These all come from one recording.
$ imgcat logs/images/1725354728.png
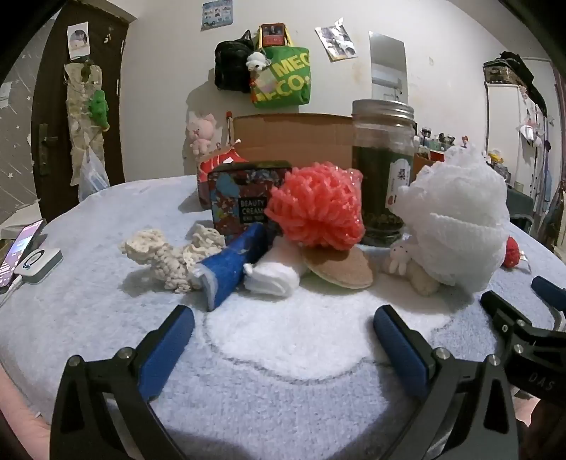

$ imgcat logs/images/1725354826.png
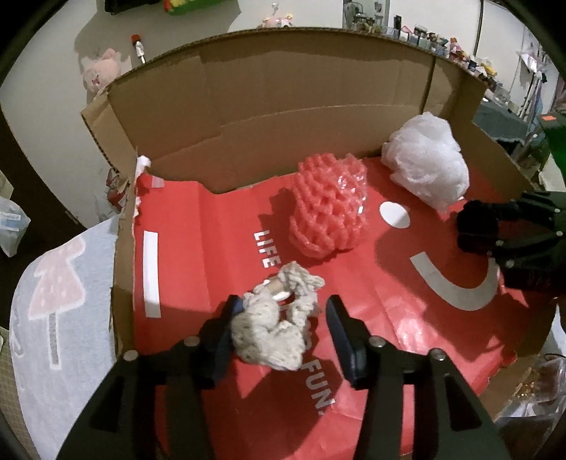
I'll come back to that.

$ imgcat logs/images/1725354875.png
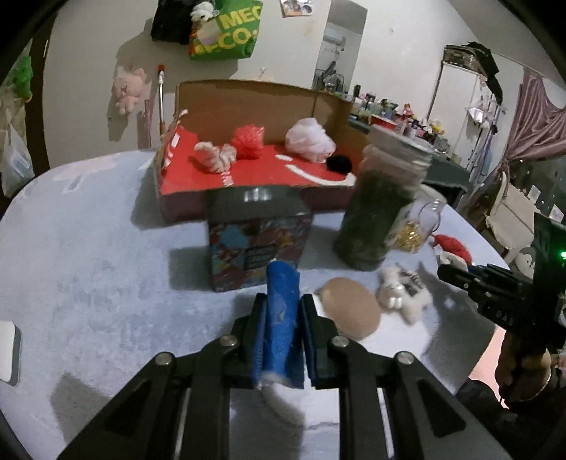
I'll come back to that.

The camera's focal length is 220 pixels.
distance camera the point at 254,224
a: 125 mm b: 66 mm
a
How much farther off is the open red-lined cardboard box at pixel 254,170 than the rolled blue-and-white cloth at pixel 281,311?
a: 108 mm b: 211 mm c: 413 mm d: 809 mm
b
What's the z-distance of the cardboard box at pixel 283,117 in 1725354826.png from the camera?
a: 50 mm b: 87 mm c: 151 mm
c
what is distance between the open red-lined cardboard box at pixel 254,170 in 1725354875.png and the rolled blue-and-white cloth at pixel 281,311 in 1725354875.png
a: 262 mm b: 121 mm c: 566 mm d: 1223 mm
a
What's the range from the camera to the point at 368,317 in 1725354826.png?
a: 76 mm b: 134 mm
b
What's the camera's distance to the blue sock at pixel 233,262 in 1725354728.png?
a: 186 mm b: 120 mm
b
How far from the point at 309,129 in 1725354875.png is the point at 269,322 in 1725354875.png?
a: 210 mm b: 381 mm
b
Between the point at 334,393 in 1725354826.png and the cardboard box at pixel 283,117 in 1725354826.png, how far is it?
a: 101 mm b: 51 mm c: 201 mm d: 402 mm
c
